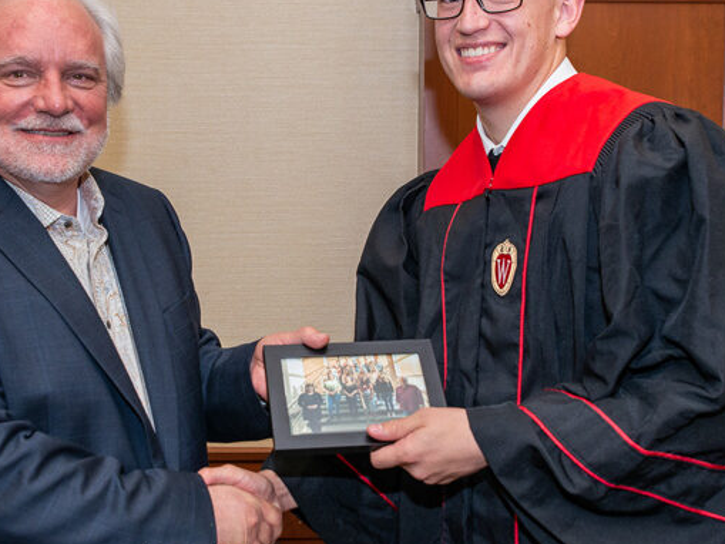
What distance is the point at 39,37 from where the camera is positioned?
1.70 metres

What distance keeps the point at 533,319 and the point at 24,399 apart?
90cm

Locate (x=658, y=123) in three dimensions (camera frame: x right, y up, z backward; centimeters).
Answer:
(52, 26, -166)

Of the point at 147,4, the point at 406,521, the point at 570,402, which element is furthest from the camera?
the point at 147,4

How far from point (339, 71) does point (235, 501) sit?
4.94 feet

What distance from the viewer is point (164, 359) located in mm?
1743

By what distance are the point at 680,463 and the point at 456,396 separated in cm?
41

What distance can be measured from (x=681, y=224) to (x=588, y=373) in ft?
0.98

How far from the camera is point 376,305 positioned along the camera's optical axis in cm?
207

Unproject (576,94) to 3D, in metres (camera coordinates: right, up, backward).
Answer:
(0.40, 0.33, -1.78)

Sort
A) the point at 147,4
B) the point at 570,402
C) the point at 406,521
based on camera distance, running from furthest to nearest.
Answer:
the point at 147,4
the point at 406,521
the point at 570,402

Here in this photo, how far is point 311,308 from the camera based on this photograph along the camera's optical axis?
2.80m

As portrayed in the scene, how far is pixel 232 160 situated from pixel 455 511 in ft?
4.49

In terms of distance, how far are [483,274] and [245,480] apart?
2.13ft

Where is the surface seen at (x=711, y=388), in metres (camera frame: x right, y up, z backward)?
(0.56, -0.19, -1.52)

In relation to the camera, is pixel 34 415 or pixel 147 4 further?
pixel 147 4

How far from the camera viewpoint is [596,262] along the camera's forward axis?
1.64 metres

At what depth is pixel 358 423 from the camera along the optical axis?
5.34 feet

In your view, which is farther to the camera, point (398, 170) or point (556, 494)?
point (398, 170)

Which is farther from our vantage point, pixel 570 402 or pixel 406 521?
pixel 406 521

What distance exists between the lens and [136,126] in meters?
2.72

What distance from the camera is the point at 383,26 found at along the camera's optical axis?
2.77m

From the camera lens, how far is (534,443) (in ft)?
5.05
